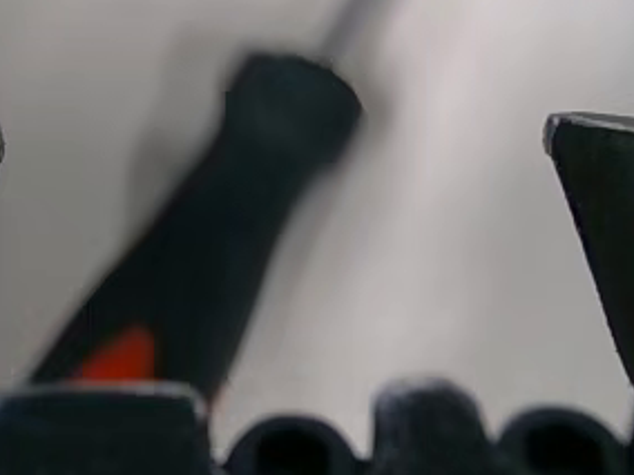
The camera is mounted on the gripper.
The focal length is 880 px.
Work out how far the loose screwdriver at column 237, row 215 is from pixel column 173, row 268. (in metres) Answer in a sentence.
It's about 0.011 m.

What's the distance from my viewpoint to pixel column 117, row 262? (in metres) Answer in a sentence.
I'd say 0.115 m.

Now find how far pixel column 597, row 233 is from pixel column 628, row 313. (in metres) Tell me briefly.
~0.010 m

